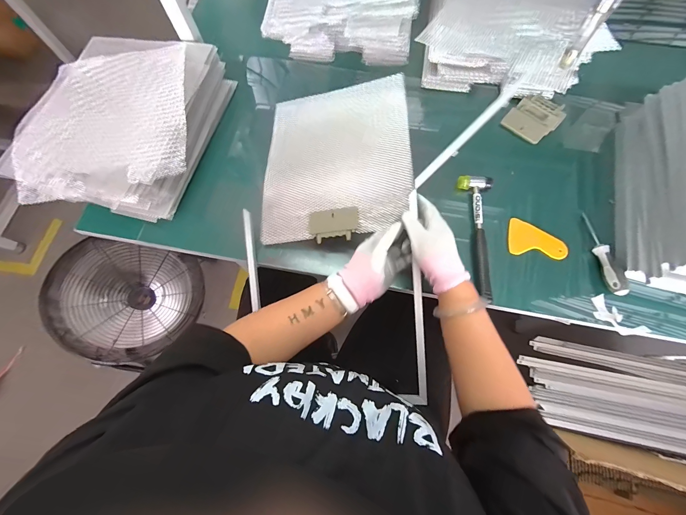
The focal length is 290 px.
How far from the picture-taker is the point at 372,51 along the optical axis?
26.34 inches

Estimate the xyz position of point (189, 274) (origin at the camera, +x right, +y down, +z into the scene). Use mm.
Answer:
(-570, 64, 1088)

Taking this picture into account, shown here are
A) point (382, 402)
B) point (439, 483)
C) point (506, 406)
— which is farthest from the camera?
point (506, 406)

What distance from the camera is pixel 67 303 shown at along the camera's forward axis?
2.802 ft

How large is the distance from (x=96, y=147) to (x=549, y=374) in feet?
3.27

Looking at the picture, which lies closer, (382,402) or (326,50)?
(382,402)

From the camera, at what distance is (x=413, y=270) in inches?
18.34

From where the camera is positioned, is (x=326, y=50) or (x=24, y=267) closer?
(x=326, y=50)

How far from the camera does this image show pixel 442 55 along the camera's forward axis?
1.959 feet

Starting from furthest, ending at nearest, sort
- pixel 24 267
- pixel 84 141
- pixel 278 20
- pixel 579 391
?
1. pixel 24 267
2. pixel 579 391
3. pixel 278 20
4. pixel 84 141

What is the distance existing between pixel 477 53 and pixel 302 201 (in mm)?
467

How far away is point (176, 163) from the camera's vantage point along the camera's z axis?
477 millimetres

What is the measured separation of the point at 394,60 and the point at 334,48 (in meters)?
0.14

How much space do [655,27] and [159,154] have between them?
49.52 inches

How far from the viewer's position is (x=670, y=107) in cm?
48.3

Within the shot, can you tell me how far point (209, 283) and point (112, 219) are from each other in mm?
701

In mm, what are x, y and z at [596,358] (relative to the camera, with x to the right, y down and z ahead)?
(568, 226, 654)

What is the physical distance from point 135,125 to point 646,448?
3.920 feet

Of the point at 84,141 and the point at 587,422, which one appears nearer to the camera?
the point at 84,141

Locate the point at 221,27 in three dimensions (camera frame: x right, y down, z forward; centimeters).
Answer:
(-36.5, -68.7, 87.7)

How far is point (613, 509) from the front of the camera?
2.567 ft

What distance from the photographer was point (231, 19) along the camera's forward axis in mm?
878

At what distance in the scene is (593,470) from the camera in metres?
0.66
